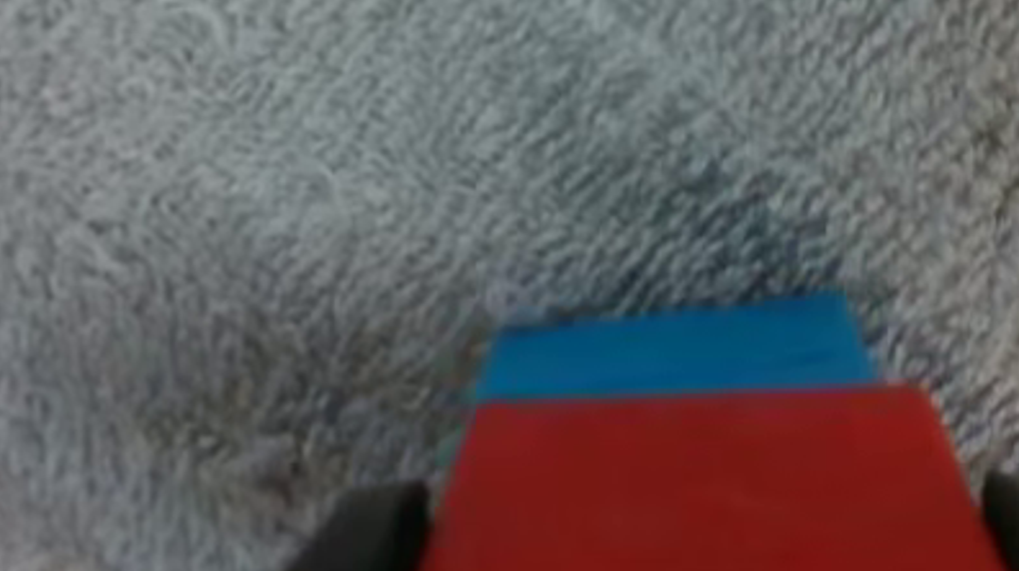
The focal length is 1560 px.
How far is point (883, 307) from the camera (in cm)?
17.9
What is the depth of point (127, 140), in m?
0.17
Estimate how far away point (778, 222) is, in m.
0.18
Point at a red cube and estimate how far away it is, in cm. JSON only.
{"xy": [714, 518], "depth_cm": 10.1}
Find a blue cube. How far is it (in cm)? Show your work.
Pixel: (665, 353)
Edge pixels: (488, 355), (861, 338)
Size in the image = sqrt((861 - 488)**2 + (355 - 338)**2) = 373 px
Actual size ~ 4.0 cm
Depth = focal length * actual size / size in the image = 1560 * 4.0 / 373 = 16.7 cm
